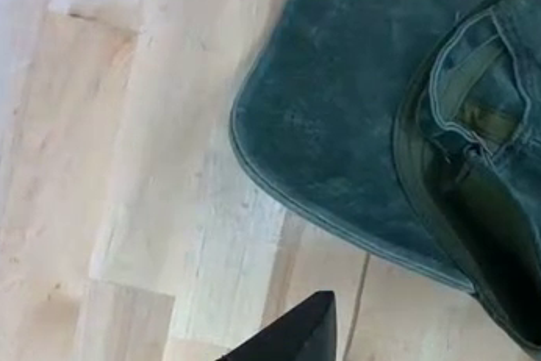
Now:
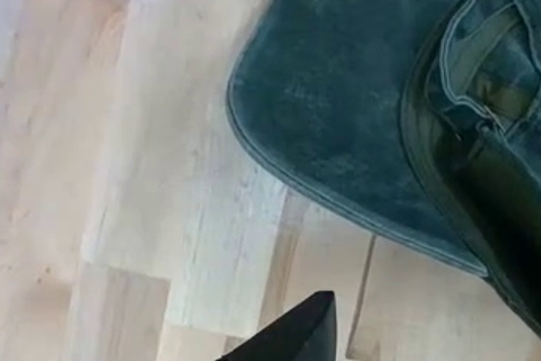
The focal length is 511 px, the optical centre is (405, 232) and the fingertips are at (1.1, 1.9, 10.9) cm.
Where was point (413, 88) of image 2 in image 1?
[405, 114]
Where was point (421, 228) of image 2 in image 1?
[412, 248]
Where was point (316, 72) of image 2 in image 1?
[313, 100]
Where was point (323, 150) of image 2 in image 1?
[320, 173]
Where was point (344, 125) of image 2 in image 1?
[340, 150]
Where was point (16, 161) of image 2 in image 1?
[29, 185]
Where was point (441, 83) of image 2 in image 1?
[431, 110]
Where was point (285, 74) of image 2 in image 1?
[284, 101]
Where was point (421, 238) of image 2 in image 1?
[412, 257]
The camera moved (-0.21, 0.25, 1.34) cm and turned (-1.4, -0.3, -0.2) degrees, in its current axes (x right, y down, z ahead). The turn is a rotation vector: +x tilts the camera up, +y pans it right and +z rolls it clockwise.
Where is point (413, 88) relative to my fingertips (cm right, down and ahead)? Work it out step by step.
Same point in image 1: (405, 114)
Lens distortion: small
With the camera's turn undone = (405, 114) rotated by (1.4, 0.3, 0.2) degrees = (408, 101)
Parallax in y = 101 - 88 = 13 px
Pixels from centre = 101 - 232 = -131 px
Depth = (focal length * move down - pixels from centre * move ahead) / parallax = (511 * 0.25 - (-131) * 1.34) / 13 = (127.75 - (-175.54)) / 13 = 303.29 / 13 = 23.3 cm
Right of the camera = (x - centre x) * depth / focal length = (413 - 405) * 23.3 / 511 = 0.4 cm
Down from the camera = (y - centre y) * depth / focal length = (88 - 232) * 23.3 / 511 = -6.6 cm
From the fingertips = (right, down, depth) - fingertips = (0.4, -6.6, 23.3) - (1.1, 1.9, 10.9) = (-0.7, -8.5, 12.4) cm
Between the fingers? no
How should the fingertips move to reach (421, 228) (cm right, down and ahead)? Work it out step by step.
Same point in image 1: (412, 248)
Lens distortion: small
With the camera's turn undone = (412, 248) rotated by (1.4, 0.3, 0.2) degrees = (415, 236)
Parallax in y = 236 - 228 = 8 px, too small to triangulate
Depth ~ 19.3 cm
Right of the camera = (x - centre x) * depth / focal length = (421 - 405) * 19.3 / 511 = 0.6 cm
Down from the camera = (y - centre y) * depth / focal length = (228 - 232) * 19.3 / 511 = -0.2 cm
From the fingertips = (right, down, depth) - fingertips = (0.6, -0.2, 19.3) - (1.1, 1.9, 10.9) = (-0.5, -2.1, 8.4) cm
Between the fingers? no
